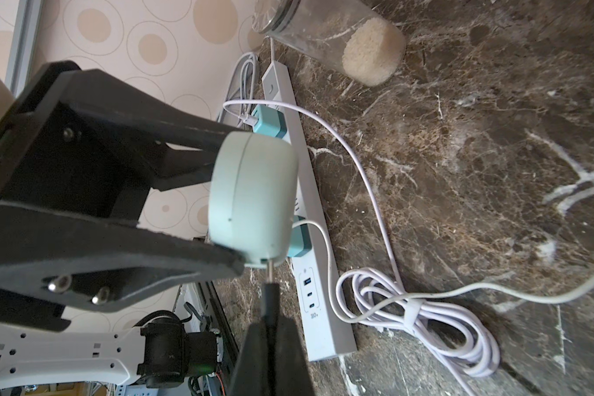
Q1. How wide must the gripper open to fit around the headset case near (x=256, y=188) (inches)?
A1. About 1.0 inches, judging by the image.

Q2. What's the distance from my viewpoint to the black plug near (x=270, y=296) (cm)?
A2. 9.3 centimetres, roughly.

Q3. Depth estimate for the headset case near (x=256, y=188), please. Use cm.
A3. Close to 9.1 centimetres.

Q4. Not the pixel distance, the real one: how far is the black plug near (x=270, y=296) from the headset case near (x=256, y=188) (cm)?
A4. About 3.2 centimetres, straight-line.

